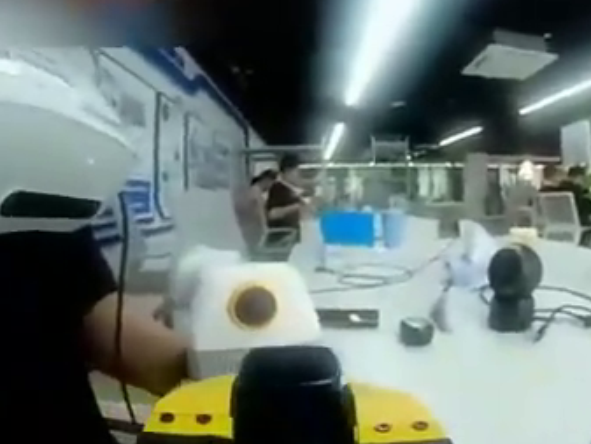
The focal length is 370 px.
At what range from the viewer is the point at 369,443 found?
7.3 centimetres

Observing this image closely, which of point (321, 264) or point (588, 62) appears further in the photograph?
point (588, 62)

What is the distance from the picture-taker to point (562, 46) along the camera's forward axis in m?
2.746

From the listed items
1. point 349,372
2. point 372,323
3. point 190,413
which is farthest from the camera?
point 372,323

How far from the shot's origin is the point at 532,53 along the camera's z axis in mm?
2858

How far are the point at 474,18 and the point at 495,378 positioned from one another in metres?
3.380

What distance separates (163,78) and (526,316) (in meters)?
2.928

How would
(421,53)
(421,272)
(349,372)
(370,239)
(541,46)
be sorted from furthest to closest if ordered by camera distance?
1. (421,53)
2. (541,46)
3. (370,239)
4. (421,272)
5. (349,372)

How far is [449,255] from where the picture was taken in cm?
86.5

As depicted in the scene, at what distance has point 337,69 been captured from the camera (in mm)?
4119

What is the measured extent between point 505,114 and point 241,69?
3656 mm

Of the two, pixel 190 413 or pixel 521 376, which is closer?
pixel 190 413

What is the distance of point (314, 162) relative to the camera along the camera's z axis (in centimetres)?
572.3

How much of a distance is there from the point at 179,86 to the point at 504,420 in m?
3.321

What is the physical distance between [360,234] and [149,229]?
1748mm

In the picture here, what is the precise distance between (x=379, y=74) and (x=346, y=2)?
1.673 metres

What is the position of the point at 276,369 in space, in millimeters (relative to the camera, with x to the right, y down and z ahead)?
(-5, 40, 95)

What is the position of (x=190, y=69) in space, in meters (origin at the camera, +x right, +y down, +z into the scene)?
(-1.026, -1.459, 3.266)

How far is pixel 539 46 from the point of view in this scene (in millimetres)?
2775

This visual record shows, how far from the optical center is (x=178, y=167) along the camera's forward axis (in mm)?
3125

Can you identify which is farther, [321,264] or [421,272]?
[321,264]

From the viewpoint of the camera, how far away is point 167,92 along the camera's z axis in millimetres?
2779

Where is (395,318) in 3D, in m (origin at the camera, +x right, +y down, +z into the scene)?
(0.175, 0.172, 0.625)
